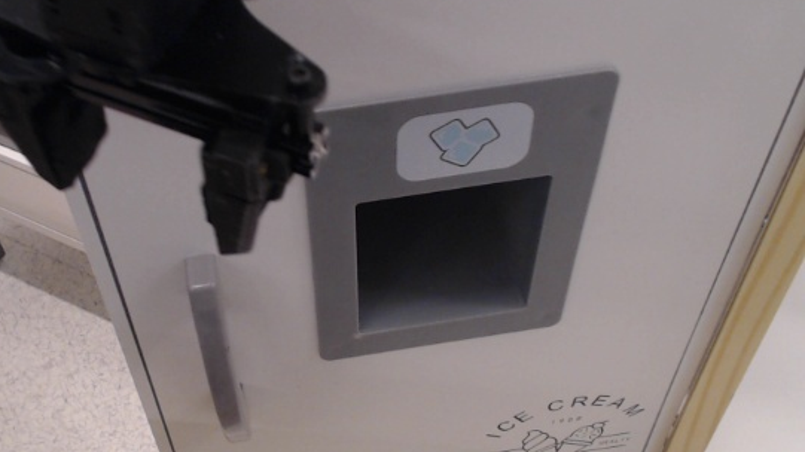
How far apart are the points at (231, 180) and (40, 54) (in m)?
0.062
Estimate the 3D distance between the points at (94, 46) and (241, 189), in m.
0.048
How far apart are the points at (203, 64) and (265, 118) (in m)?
0.019
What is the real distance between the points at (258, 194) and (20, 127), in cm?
7.1
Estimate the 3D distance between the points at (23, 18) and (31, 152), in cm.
4.9
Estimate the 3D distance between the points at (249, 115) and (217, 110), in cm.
1.3
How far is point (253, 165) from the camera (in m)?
0.213
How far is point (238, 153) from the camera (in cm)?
21.1
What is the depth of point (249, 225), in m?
0.236
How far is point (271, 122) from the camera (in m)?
0.213
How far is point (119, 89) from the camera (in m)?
0.227
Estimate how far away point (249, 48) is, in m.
0.210
